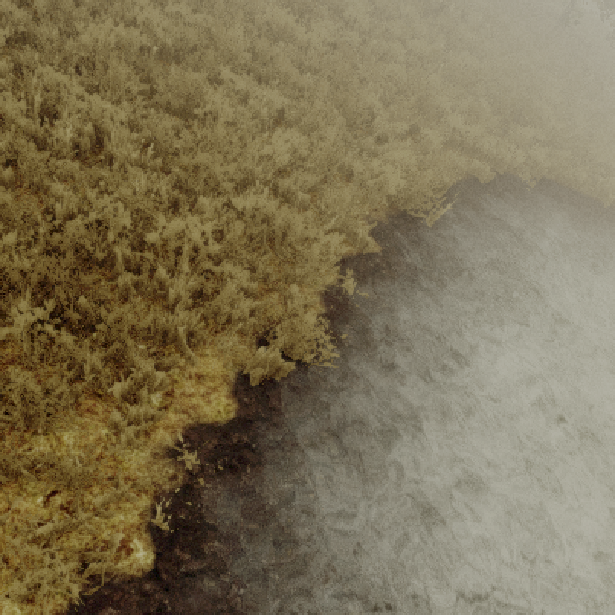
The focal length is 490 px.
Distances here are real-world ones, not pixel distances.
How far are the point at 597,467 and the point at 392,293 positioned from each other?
359cm

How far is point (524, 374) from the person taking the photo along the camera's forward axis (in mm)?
6595

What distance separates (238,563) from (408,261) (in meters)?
4.85

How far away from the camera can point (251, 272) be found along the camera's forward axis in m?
5.78

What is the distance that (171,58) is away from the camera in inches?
324

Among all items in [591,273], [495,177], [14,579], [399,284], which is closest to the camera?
[14,579]

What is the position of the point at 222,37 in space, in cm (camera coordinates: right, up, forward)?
(-123, 405, 816)

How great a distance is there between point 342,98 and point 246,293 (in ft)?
15.5

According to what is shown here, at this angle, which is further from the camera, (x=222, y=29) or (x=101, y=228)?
(x=222, y=29)

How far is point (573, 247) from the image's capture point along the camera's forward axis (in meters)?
9.80

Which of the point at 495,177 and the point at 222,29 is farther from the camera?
the point at 495,177

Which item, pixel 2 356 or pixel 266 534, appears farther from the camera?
pixel 2 356

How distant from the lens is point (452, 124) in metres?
10.3

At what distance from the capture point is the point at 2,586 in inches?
123

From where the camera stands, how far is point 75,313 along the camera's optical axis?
409 centimetres

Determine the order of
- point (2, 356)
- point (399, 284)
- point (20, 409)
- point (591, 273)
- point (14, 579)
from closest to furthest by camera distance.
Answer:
point (14, 579) < point (20, 409) < point (2, 356) < point (399, 284) < point (591, 273)

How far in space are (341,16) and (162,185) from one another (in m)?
8.89

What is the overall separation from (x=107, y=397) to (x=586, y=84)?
21.2 metres

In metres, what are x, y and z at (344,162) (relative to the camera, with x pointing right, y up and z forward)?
(0.62, 2.22, 7.92)

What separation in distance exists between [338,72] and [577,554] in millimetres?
8454

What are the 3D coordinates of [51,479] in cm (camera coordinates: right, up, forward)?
(-169, -117, 336)

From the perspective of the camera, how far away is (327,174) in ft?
24.9

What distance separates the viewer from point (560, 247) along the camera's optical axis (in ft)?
31.5
